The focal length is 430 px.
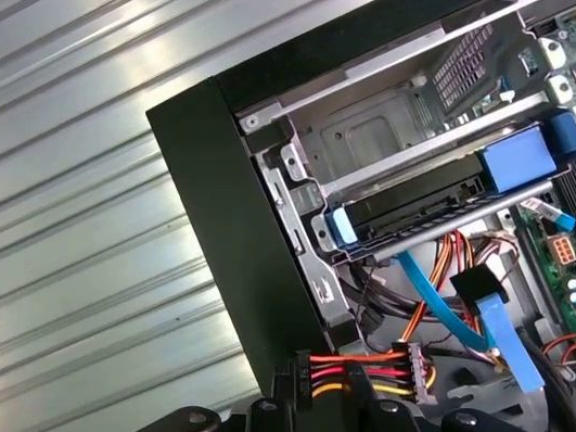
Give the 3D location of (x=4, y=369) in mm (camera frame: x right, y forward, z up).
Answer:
(-258, 385, -140)

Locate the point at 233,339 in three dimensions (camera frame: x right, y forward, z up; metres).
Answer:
(-0.046, 0.363, -0.104)

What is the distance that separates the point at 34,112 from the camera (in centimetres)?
38.3

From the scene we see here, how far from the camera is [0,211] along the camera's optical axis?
1.266 feet

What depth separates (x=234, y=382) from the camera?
363 mm

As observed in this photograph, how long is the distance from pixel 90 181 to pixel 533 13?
0.37m

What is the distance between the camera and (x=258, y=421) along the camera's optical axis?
9.9cm

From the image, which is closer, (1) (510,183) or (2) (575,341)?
(1) (510,183)

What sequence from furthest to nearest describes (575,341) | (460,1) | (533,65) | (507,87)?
(575,341)
(507,87)
(533,65)
(460,1)

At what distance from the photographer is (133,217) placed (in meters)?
0.37

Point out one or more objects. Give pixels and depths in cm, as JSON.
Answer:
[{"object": "disk", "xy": [419, 205], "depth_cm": 19.6}]

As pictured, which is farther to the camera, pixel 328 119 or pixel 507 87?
pixel 328 119

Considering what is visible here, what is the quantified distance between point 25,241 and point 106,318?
10.3 centimetres

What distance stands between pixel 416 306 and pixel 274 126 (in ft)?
0.52

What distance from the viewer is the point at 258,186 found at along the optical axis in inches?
7.24

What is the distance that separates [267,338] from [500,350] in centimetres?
9.0

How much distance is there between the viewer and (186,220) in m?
0.37

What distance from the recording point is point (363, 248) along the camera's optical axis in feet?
0.69
